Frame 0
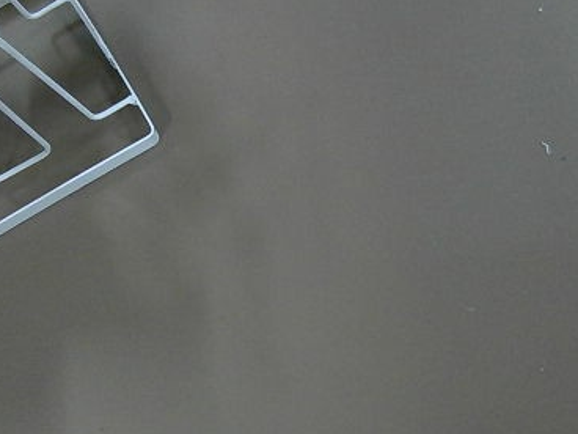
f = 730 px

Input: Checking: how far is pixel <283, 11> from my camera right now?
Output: 44.6 cm
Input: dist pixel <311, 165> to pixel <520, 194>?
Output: 12.0 cm
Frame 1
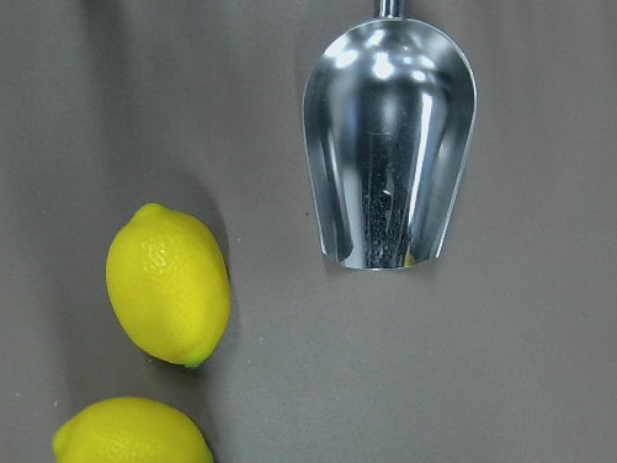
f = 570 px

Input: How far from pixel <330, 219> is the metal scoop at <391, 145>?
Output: 5.7 cm
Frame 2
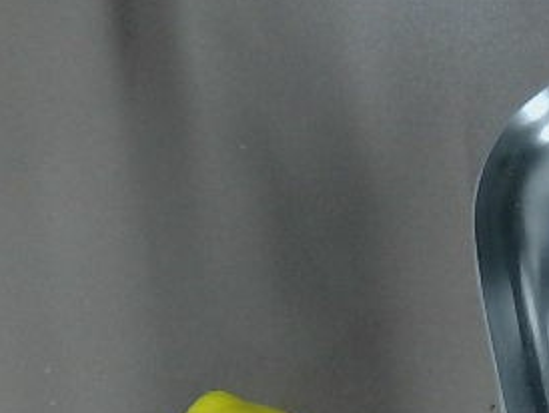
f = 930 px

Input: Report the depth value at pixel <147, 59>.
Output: 36.3 cm
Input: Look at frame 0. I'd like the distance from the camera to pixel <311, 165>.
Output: 42.3 cm
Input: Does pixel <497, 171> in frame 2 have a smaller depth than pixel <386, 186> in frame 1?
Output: yep
